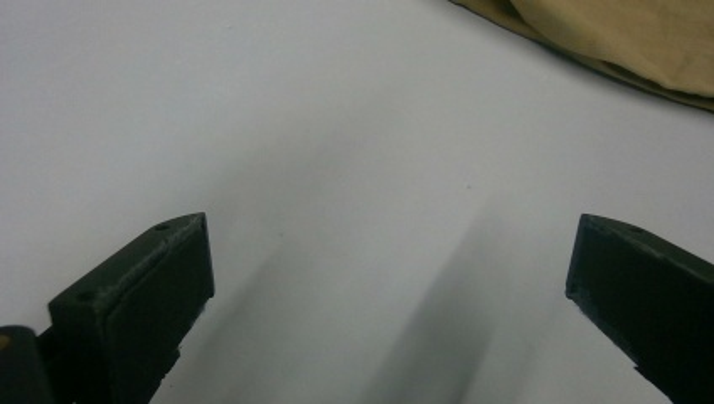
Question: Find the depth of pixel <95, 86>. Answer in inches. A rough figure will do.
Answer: Depth: 6 inches.

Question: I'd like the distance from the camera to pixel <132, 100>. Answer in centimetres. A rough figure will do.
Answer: Close to 14 centimetres.

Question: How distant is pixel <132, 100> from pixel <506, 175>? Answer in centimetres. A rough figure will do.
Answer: It's about 15 centimetres.

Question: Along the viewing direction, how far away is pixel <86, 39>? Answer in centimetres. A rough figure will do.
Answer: 15 centimetres from the camera.

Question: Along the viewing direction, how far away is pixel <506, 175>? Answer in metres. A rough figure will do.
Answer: The depth is 0.15 metres.

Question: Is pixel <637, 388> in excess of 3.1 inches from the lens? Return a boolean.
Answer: True

